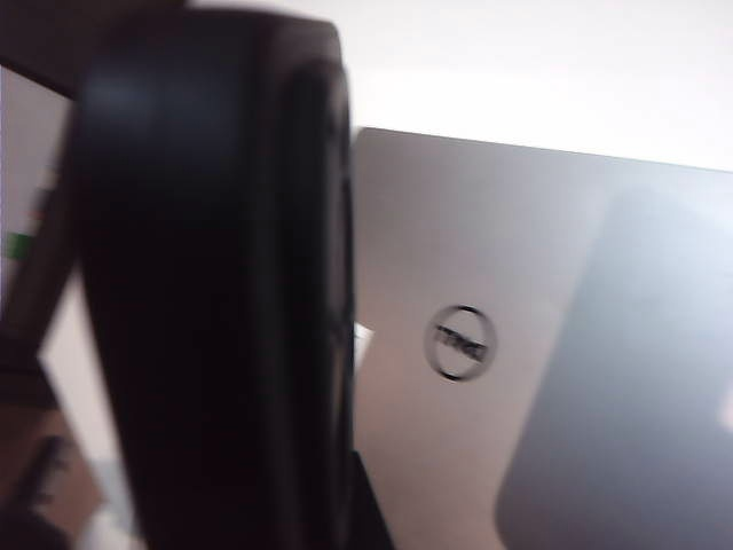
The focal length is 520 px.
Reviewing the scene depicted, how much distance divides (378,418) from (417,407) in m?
0.029

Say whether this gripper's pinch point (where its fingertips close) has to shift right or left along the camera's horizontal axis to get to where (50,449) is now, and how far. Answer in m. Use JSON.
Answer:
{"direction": "left", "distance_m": 0.187}

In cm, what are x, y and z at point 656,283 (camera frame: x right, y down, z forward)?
(12.2, 0.4, 22.5)

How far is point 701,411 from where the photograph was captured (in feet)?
0.656

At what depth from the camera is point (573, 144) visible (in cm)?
29.5

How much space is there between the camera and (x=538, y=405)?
24.4cm

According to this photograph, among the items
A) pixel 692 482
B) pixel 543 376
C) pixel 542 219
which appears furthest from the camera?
pixel 542 219

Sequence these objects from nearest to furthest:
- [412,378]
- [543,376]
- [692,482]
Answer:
[692,482], [543,376], [412,378]

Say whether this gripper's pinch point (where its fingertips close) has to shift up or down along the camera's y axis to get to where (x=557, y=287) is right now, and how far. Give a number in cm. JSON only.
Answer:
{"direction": "up", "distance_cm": 3.0}

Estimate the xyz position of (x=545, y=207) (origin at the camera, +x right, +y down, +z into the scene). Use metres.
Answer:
(0.090, -0.034, 0.271)

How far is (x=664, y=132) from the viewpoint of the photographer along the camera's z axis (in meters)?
0.263

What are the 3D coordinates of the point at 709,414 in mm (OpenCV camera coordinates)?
(128, 53, 198)

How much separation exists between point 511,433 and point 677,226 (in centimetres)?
11.9

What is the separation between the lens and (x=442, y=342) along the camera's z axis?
290 millimetres

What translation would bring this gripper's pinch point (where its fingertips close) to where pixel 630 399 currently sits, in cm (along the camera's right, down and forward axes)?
(11.6, 1.5, 12.2)

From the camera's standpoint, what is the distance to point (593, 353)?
9.20 inches

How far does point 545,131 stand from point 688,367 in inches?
6.32

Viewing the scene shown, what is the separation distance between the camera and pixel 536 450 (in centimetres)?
23.8

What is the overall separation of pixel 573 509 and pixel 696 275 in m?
0.110

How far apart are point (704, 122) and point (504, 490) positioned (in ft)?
0.655

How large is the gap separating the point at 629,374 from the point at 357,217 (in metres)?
0.208

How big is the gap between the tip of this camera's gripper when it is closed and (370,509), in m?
0.016

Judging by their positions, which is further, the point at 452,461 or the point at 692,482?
the point at 452,461

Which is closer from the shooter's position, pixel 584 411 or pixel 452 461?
pixel 584 411

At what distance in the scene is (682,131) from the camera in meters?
0.257

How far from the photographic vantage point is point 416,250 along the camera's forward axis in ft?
1.061

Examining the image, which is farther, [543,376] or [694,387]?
[543,376]
